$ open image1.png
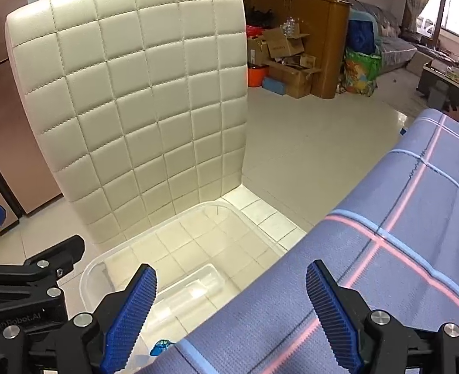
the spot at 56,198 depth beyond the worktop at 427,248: 1.088 m
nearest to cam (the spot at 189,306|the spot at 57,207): the spot at 189,306
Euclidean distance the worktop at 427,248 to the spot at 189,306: 0.384 m
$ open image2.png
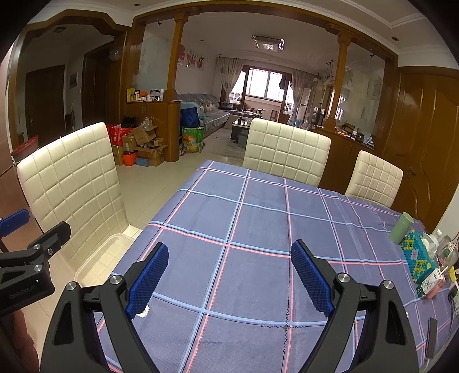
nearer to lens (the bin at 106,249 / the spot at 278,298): the spot at 278,298
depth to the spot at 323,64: 3.074 m
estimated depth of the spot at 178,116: 2.183 m
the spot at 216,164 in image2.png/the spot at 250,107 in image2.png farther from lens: the spot at 250,107 in image2.png
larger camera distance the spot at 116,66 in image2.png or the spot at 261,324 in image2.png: the spot at 116,66 in image2.png
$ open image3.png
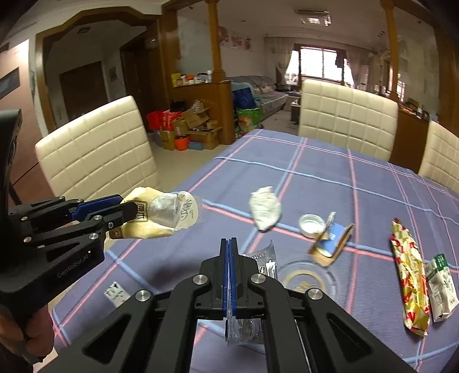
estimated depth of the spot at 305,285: 0.181 m
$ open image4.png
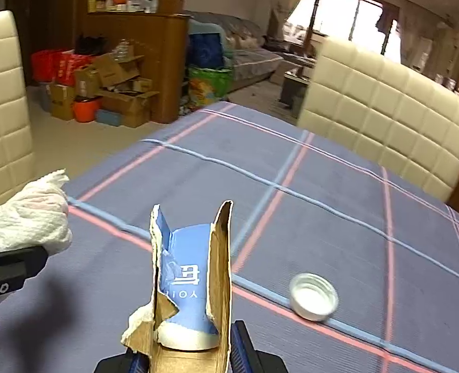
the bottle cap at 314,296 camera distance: 0.230 m
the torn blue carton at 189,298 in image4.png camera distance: 0.117 m
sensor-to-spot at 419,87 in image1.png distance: 2.448 m
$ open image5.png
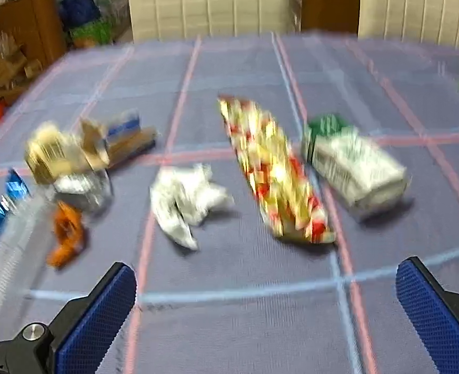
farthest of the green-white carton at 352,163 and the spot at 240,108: the spot at 240,108
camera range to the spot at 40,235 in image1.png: 1.084 m
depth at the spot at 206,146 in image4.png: 0.420 m
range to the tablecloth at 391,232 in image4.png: 0.353 m
